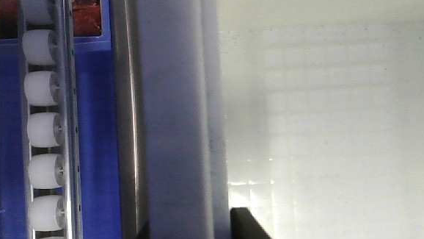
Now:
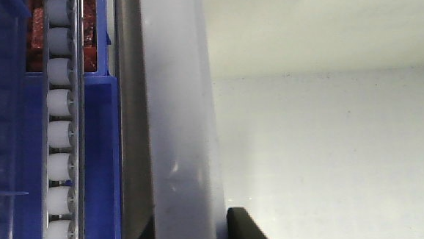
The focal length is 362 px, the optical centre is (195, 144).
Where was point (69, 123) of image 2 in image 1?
[55, 115]
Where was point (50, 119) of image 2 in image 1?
[32, 110]
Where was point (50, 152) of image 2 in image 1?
[34, 153]
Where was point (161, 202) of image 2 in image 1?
moved
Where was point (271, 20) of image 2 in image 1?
out of view
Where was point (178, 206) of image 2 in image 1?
moved
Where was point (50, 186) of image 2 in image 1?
[36, 195]
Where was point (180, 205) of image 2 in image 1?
moved
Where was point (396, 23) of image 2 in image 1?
out of view
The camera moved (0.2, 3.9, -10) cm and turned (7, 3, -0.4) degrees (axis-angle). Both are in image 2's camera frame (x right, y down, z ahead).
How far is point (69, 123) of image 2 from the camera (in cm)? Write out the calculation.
In image 1: (55, 115)
Lens distortion: small
With the camera's turn undone = (55, 115) rotated by (-7, -3, 0.4) degrees = (33, 158)
Shift in x = 33 - 69 = -36 px
Pixels from centre = 33 - 195 = -162 px
Depth = (focal length × move right - pixels from centre × move ahead) / shift = (362 × 0.2 - (-162) × (-10)) / (-36) = (72.4 - 1620) / (-36) = -1547.6 / (-36) = 43.0 cm
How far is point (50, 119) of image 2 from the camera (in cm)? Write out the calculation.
In image 1: (32, 110)
Lens distortion: small
With the camera's turn undone = (32, 110) rotated by (-7, -3, 0.4) degrees = (9, 153)
Shift in x = 9 - 50 = -41 px
Pixels from centre = 9 - 195 = -186 px
Depth = (focal length × move right - pixels from centre × move ahead) / shift = (362 × 0.2 - (-186) × (-10)) / (-41) = (72.4 - 1860) / (-41) = -1787.6 / (-41) = 43.6 cm
